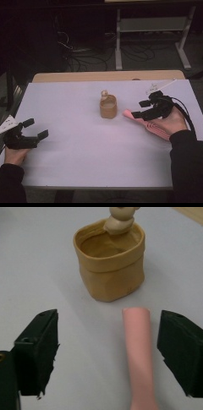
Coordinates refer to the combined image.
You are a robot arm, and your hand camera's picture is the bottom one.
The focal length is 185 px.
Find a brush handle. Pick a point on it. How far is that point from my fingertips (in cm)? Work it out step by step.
Where the fingertips would meet: at (104, 319), depth ≈ 11.2 cm
Brush handle: at (139, 347), depth ≈ 17.8 cm
Ahead = object depth - fingertip depth = 17.8 - 11.2 = 6.6 cm
Right of the fingertips ≈ 3.9 cm
Down from the fingertips ≈ 3.1 cm
Distance = √(ahead² + right² + down²) = √(6.6² + 3.9² + 3.1²) = 8.3 cm
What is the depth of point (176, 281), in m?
0.250
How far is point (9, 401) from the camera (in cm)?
5.0
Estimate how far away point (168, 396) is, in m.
0.179
